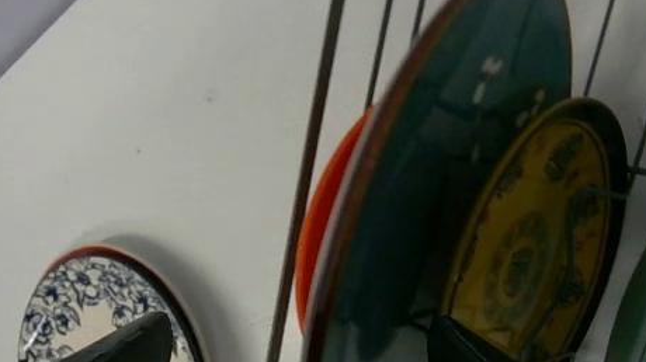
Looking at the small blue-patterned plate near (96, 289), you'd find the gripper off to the right in this shot.
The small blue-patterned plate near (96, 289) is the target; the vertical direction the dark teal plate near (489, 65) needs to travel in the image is down.
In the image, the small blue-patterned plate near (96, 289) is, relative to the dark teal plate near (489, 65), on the left.
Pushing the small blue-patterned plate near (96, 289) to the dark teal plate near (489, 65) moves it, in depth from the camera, closer
